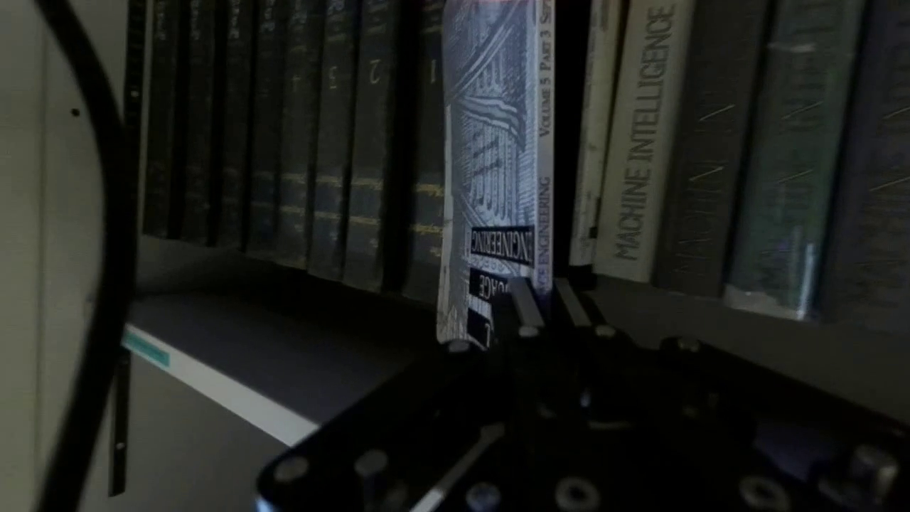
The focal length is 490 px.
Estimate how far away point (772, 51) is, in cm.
26.7
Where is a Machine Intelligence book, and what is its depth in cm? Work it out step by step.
Position in the image: (643, 143)
Opposite edges: (611, 133), (673, 142)
Size in the image = √((673 - 611)² + (142 - 133)²) = 63 px
Physical size ≈ 3.9 cm
Distance from the camera = focal length × physical size / size in the image = 490 × 3.9 / 63 = 30.3 cm
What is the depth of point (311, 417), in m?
0.300
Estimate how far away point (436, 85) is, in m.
0.325
